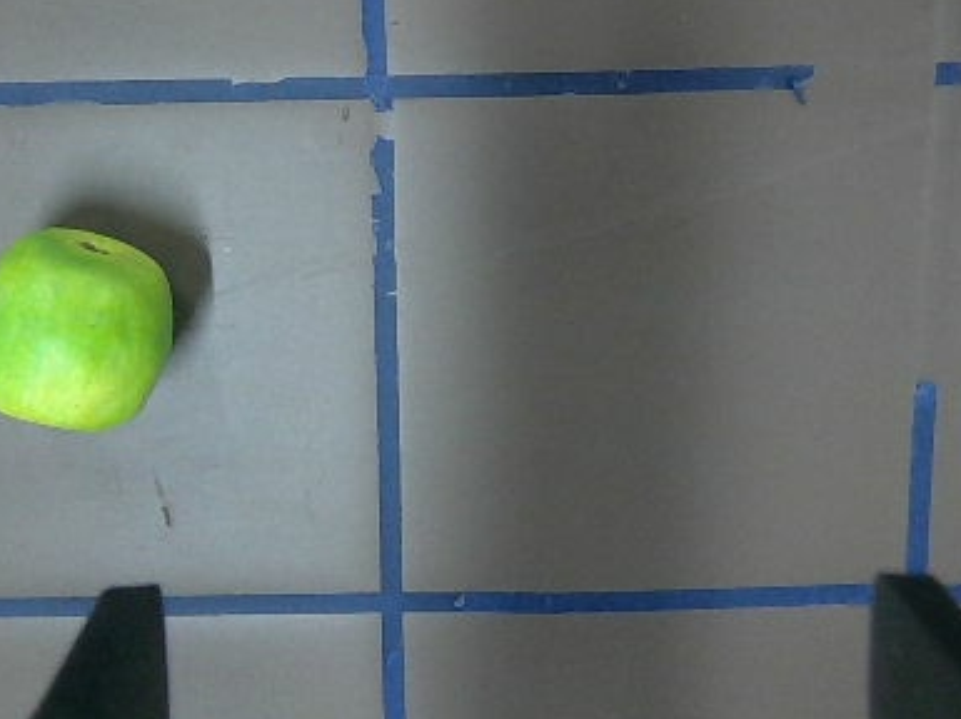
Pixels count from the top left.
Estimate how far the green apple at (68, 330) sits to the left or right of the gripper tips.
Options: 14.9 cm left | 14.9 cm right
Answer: 14.9 cm left
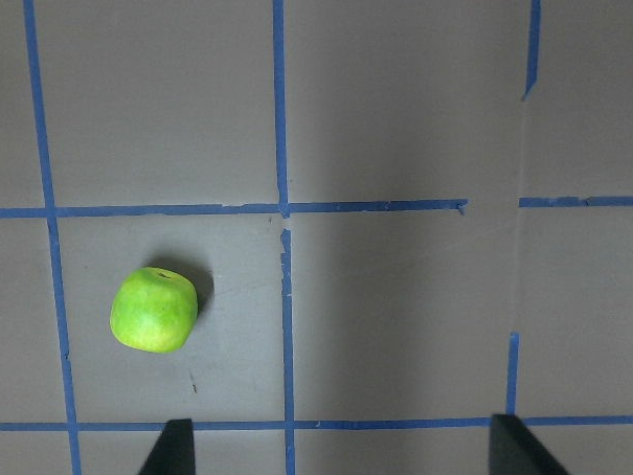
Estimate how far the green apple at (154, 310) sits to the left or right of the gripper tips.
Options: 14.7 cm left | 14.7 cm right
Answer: 14.7 cm left
